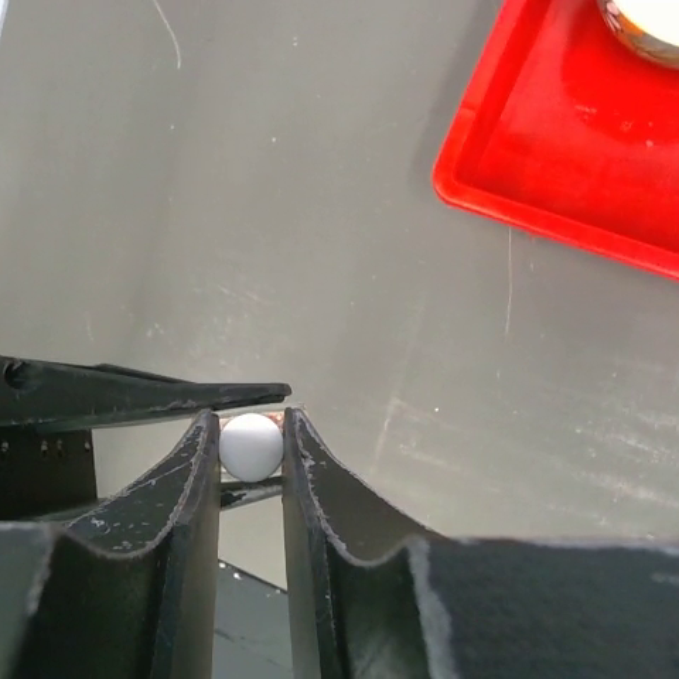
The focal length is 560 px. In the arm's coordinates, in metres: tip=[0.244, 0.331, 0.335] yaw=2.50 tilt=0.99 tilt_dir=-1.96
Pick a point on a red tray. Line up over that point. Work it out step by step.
Red tray: at (584, 144)
Going straight down, the gripper lands at: (401, 395)
Error right in the image ≈ 0.137 m
Error up in the image ≈ 0.185 m
Image right, in the arm's axes = (cos(yaw), sin(yaw)) = (cos(2.50), sin(2.50)) = (-0.801, 0.598)
Image up, in the arm's axes = (-sin(yaw), cos(yaw)) = (-0.598, -0.801)
Move = error right * image right + error up * image up = 0.137 * (-0.801, 0.598) + 0.185 * (-0.598, -0.801) = (-0.220, -0.066) m
Goal = tip + move = (0.244, 0.331) + (-0.220, -0.066) = (0.024, 0.265) m
Length of the move = sqrt((-0.220)^2 + (-0.066)^2) = 0.230 m
Lined up before the move (within 0.02 m)? 0.230 >= 0.02, so no
